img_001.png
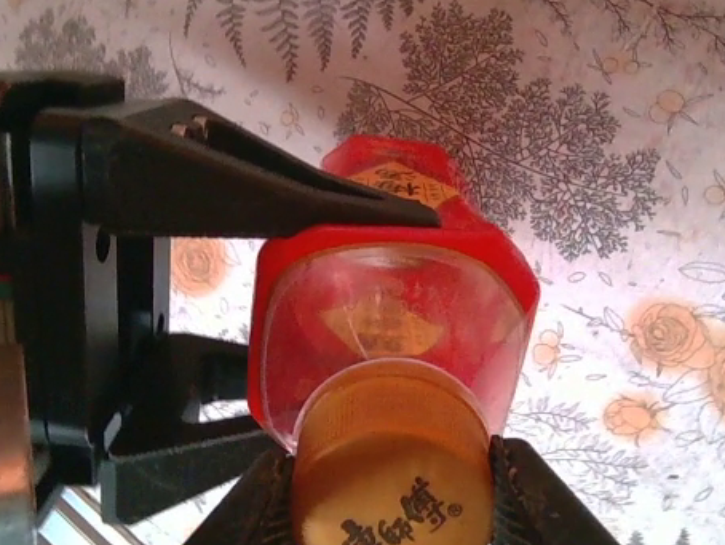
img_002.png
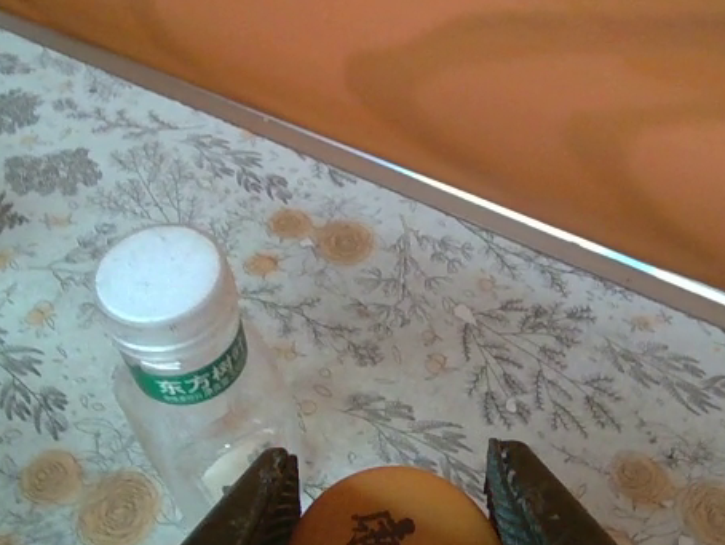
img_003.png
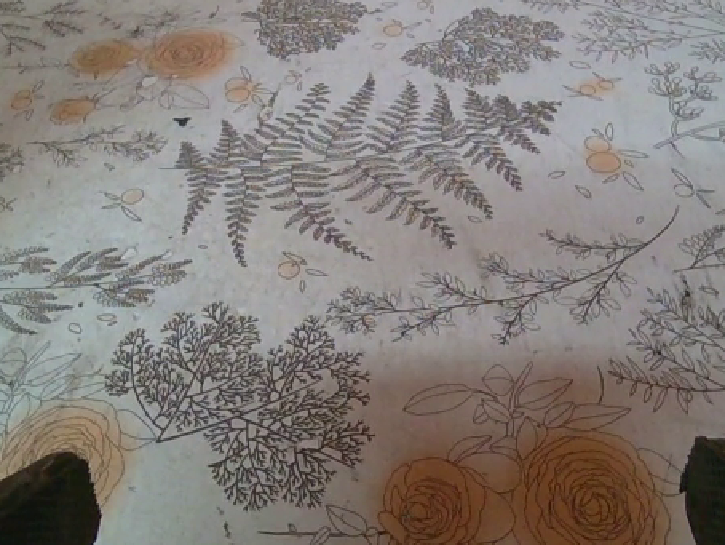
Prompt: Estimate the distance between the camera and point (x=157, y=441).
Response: 17.9 cm

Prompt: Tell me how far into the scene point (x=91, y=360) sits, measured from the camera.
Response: 19.6 cm

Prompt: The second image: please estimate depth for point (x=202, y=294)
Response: 17.8 cm

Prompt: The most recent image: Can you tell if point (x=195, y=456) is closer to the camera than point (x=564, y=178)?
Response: yes

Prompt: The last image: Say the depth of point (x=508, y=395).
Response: 18.0 cm

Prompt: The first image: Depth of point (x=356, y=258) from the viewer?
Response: 13.5 cm

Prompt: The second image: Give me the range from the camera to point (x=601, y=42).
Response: 35.1 cm

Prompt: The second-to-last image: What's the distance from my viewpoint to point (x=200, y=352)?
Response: 18.9 cm

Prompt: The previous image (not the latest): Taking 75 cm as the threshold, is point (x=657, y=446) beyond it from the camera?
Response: no

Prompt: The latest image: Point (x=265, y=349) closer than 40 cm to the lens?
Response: yes

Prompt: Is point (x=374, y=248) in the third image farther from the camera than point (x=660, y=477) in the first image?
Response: no

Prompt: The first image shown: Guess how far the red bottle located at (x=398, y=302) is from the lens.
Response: 13.4 cm

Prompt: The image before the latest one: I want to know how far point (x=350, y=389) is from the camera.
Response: 34.1 cm

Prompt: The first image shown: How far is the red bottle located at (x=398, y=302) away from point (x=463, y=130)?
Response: 17.8 cm

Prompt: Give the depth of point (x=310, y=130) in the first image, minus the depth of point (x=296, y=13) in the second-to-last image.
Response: -13.1 cm

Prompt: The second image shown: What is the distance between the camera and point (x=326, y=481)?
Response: 30.7 cm

